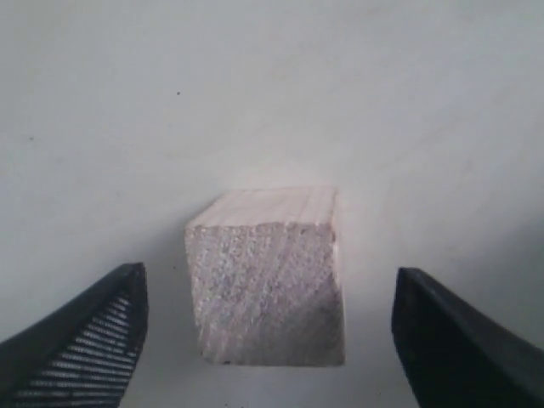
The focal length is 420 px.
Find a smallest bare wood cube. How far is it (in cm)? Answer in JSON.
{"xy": [261, 246], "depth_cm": 13.2}
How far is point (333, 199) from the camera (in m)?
0.16
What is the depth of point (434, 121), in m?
0.16
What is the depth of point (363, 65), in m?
0.16
